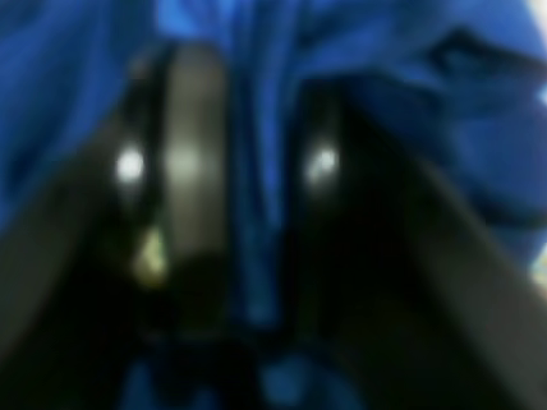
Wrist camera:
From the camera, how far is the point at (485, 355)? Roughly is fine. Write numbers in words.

six centimetres

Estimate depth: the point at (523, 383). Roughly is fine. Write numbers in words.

six centimetres

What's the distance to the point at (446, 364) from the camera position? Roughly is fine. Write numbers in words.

seven centimetres

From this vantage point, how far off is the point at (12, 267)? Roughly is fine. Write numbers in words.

seven centimetres

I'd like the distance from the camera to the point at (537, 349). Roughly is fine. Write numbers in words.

six centimetres

